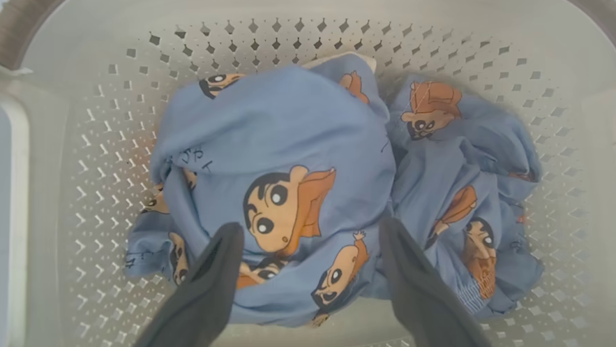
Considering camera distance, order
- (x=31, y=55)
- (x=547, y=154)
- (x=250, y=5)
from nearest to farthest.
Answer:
1. (x=31, y=55)
2. (x=250, y=5)
3. (x=547, y=154)

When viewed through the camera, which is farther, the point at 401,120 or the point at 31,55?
the point at 401,120

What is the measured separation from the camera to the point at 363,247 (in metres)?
0.177

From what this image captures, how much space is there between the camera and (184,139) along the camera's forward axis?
0.166m

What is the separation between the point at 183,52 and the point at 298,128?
3.38 inches

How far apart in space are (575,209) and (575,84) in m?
0.070

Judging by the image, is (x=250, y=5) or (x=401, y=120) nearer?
(x=250, y=5)

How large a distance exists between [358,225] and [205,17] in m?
0.125

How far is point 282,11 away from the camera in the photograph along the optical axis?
0.170 metres

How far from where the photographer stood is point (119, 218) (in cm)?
18.4

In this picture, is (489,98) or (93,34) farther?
(489,98)

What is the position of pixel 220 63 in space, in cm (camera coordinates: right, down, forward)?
(-4.8, -6.0, 19.1)

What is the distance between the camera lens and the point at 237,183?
14.7 cm

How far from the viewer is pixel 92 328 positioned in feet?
0.513

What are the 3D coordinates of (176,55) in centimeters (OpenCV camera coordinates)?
(-6.7, -6.0, 17.7)

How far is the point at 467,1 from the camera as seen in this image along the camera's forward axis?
17.0 cm

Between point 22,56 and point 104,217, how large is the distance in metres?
0.081

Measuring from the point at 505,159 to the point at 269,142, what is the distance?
0.518 ft

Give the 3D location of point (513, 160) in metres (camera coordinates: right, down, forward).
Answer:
(0.128, -0.008, 0.212)

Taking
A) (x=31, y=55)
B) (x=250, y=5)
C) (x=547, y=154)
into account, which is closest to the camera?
(x=31, y=55)

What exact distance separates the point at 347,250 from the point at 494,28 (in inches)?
5.61

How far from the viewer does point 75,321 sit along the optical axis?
14.9 centimetres

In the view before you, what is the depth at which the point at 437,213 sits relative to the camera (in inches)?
6.81
